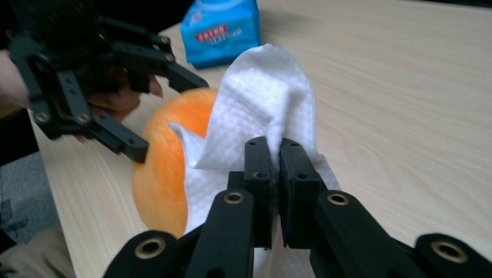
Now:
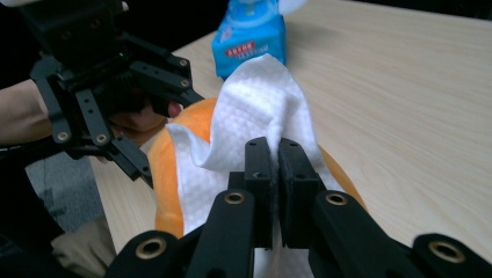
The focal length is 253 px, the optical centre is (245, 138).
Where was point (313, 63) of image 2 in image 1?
[289, 48]
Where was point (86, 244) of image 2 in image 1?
[40, 256]
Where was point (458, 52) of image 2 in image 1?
[431, 34]
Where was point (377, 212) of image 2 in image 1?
[365, 194]
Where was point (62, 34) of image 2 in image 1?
moved
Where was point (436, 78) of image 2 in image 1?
[413, 59]
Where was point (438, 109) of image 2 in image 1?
[417, 88]
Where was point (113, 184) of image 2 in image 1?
[69, 183]
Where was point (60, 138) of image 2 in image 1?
moved
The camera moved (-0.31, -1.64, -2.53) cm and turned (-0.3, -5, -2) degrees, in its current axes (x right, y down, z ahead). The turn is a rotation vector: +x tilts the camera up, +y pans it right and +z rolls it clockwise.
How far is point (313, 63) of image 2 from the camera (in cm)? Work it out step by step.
Same point in image 1: (289, 48)
Lens distortion: small
Without the rotation = (289, 48) rotated by (0.3, 5, 2) degrees = (315, 47)
Parallax in y = 47 - 63 = -16 px
Pixels from centre = 47 - 138 = -91 px
Depth = (focal length · move down - pixels from centre · move ahead) / parallax = (253 · (-1.64) - (-91) · (-2.53)) / (-16) = (-414.92 - 230.23) / (-16) = -645.15 / (-16) = 40.3 cm
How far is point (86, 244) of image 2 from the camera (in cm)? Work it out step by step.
Same point in image 1: (40, 256)
Lens distortion: small
Without the rotation = (40, 256) rotated by (0.3, 5, 2) degrees = (71, 241)
Parallax in x = 71 - 86 = -15 px
Pixels from centre = 71 - 245 = -174 px
Depth = (focal length · move right - pixels from centre · move ahead) / parallax = (253 · (-0.31) - (-174) · (-2.53)) / (-15) = (-78.43 - 440.22) / (-15) = -518.65 / (-15) = 34.6 cm
